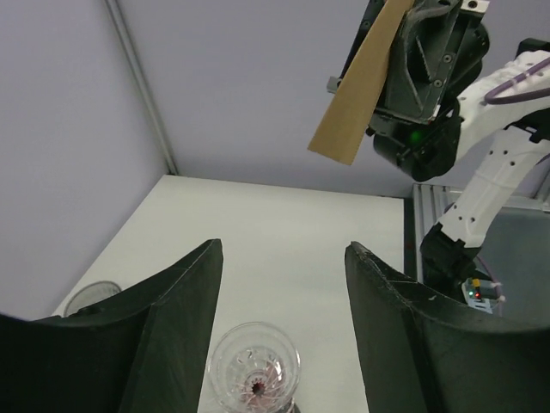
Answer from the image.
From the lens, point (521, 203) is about 0.81 m away.
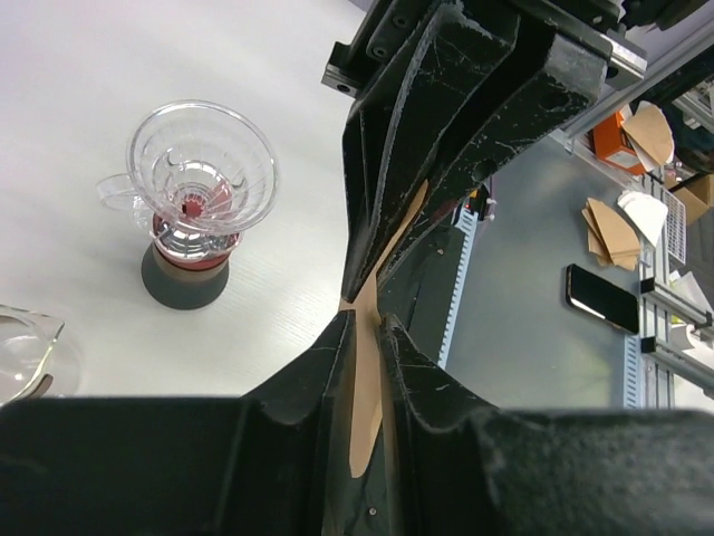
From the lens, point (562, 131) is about 0.89 m away.
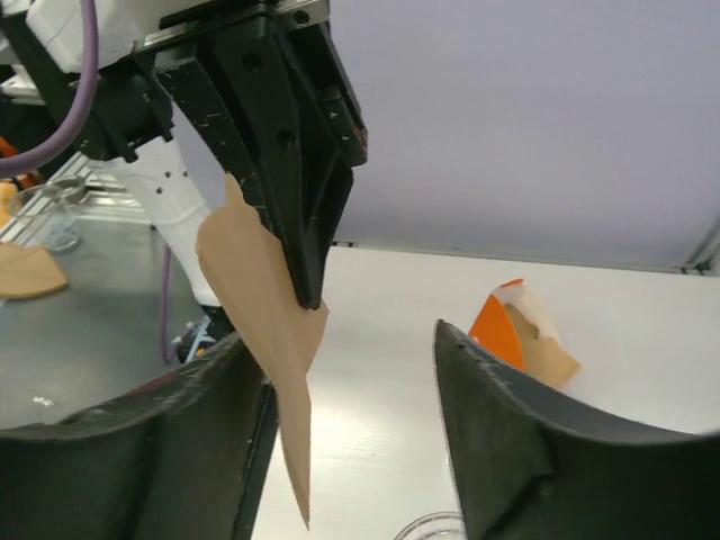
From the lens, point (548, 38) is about 0.59 m away.
